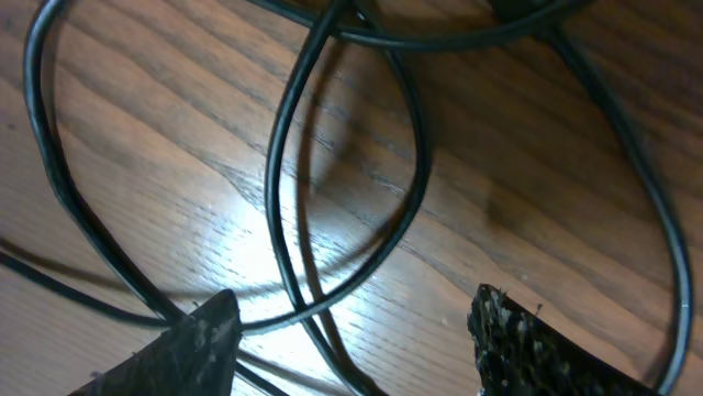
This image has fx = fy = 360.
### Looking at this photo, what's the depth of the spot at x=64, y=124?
13.0 cm

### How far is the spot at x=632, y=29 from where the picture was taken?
9.8 cm

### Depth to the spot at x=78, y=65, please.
12.3 cm

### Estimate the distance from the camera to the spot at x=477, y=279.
12.4 cm

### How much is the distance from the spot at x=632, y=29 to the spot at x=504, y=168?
5.0 cm

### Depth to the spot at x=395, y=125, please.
11.4 cm

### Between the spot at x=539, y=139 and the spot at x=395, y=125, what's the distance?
4.4 cm

